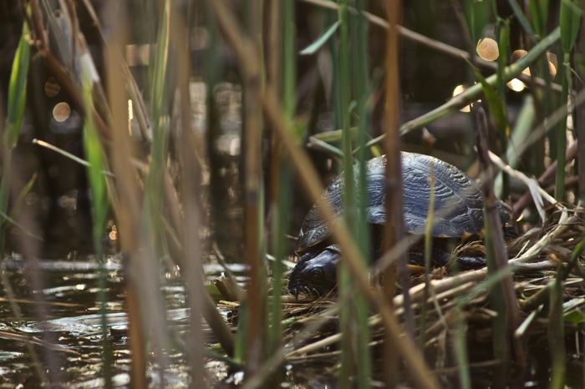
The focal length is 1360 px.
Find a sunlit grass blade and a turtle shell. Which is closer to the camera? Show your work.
Sunlit grass blade: at (17, 89), depth ≈ 100.7 cm
Turtle shell: at (415, 200), depth ≈ 126.6 cm
Depths: 100.7 < 126.6
Closer: sunlit grass blade
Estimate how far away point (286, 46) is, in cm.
87.9
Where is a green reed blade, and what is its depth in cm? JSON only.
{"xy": [98, 219], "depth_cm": 84.0}
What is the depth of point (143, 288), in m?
0.78
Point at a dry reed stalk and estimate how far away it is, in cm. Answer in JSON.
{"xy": [496, 240], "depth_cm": 92.4}
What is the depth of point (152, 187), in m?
0.82
